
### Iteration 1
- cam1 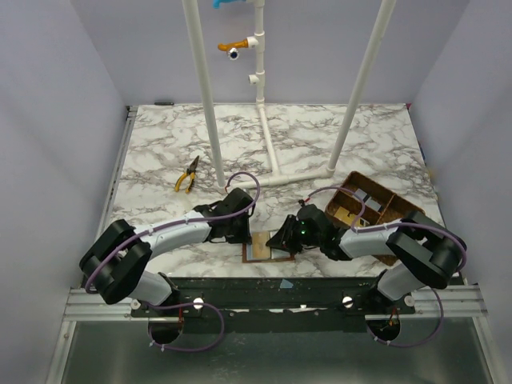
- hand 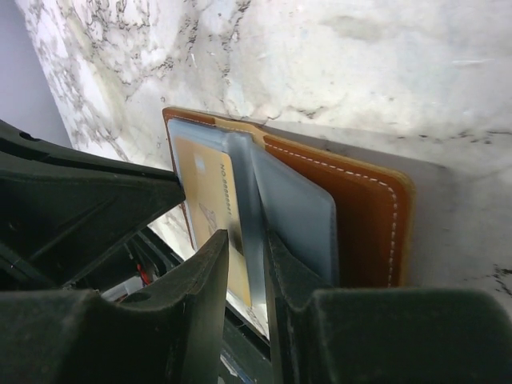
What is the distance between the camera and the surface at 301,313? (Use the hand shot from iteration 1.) Maybe 1.6 inches.
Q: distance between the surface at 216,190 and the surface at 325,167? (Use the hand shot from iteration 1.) Just about 2.4 inches.

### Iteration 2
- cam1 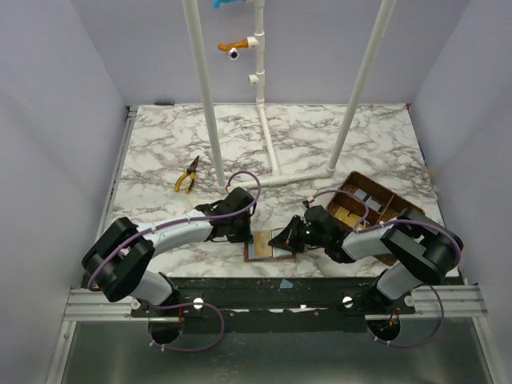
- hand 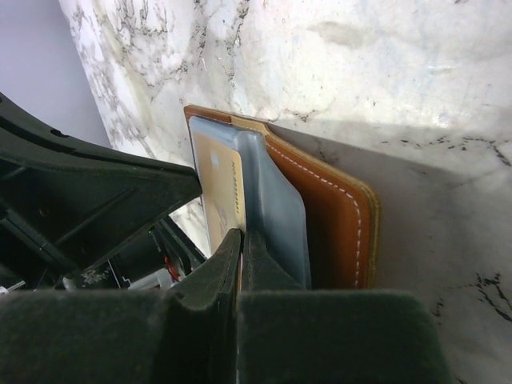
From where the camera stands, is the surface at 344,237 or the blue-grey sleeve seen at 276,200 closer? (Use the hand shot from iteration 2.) That would be the surface at 344,237.
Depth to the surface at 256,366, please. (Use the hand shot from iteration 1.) 9.9 inches from the camera.
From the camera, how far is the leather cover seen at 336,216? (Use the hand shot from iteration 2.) About 3.8 inches from the camera.
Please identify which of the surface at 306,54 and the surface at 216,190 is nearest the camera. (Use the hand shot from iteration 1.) The surface at 306,54 is nearer the lens.
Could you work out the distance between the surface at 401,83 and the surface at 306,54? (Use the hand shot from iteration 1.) It comes to 1.3 inches.
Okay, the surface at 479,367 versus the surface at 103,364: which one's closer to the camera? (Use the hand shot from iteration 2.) The surface at 103,364 is in front.
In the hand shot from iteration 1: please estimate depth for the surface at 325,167 About 4.0 inches from the camera.
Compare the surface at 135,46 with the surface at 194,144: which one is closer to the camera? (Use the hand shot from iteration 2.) It looks like the surface at 194,144 is nearer.
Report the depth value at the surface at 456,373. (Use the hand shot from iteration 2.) 3.7 inches from the camera.
